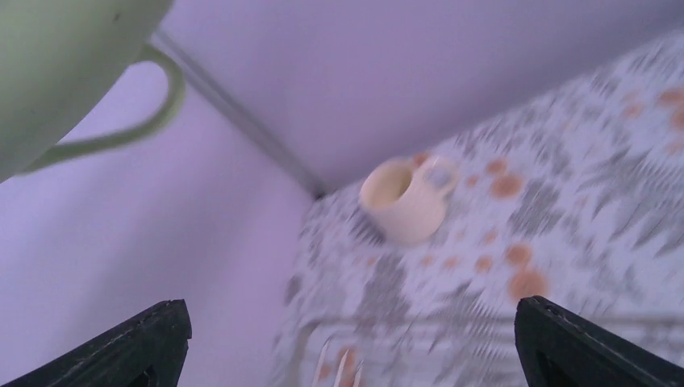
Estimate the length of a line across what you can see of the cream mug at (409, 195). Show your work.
True size ≈ 12.3 cm
Opposite edges: (366, 179), (446, 210)
Apparent size = √((446 − 366)² + (210 − 179)²) = 86 px
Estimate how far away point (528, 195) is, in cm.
43.3
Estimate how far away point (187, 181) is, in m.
0.540
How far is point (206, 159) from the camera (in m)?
0.586
